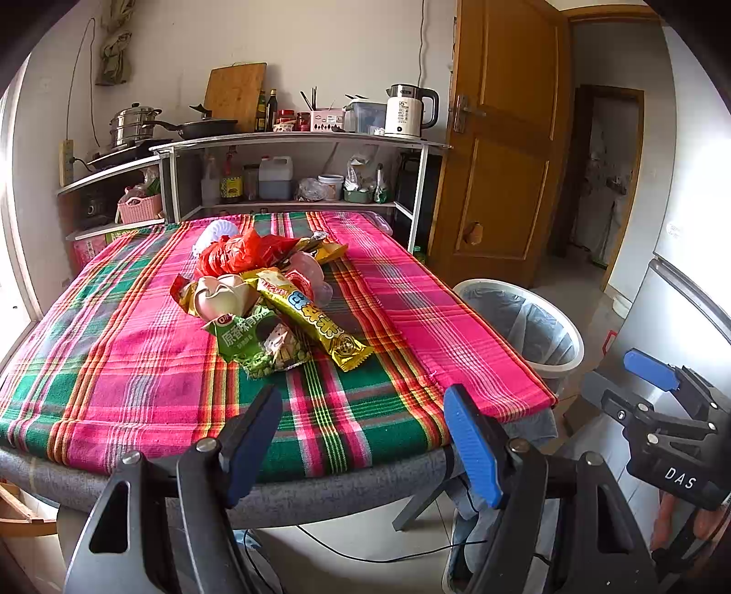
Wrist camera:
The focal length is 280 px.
| the wrappers near (245, 335) depth (from camera) | 0.212m |
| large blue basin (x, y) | not in frame |
